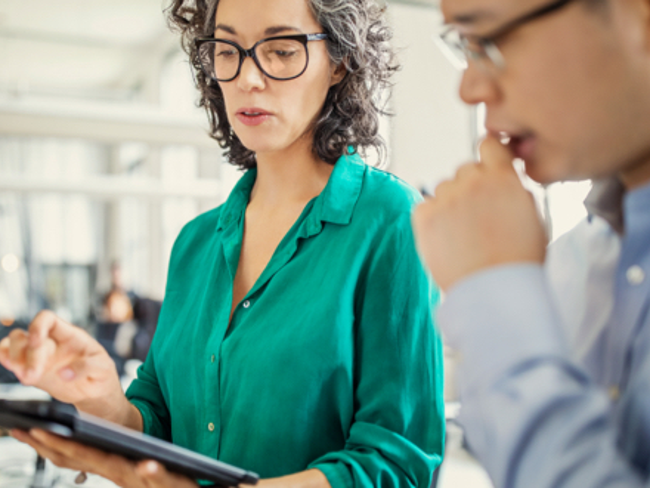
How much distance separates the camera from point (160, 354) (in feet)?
3.73

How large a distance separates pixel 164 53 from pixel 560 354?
9.00 meters

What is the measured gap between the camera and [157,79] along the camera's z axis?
898 centimetres

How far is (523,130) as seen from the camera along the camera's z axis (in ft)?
1.94

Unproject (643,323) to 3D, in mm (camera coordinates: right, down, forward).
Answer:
(268, 67, 573)

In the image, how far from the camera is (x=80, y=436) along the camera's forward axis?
67 cm

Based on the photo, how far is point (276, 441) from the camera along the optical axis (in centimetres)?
94

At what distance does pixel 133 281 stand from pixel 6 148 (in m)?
3.24

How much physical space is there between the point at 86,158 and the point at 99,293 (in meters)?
2.69

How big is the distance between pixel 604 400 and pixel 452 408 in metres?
2.71

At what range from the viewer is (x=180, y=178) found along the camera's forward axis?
9390 mm

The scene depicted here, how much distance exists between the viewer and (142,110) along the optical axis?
3132 mm

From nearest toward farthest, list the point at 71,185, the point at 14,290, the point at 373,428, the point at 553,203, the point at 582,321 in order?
the point at 582,321 < the point at 373,428 < the point at 71,185 < the point at 553,203 < the point at 14,290

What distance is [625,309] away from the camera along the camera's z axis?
596mm

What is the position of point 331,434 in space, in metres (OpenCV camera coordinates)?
(0.01, 0.27, 0.96)

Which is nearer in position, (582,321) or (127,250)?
(582,321)

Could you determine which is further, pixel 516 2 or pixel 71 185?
pixel 71 185

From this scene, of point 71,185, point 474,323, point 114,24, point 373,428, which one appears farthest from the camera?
point 114,24

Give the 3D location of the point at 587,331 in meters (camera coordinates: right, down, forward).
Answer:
(0.25, 0.08, 0.65)

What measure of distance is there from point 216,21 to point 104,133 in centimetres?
218

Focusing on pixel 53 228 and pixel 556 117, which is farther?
pixel 53 228

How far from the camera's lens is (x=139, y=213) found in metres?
10.5

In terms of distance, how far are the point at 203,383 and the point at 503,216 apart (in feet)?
2.06
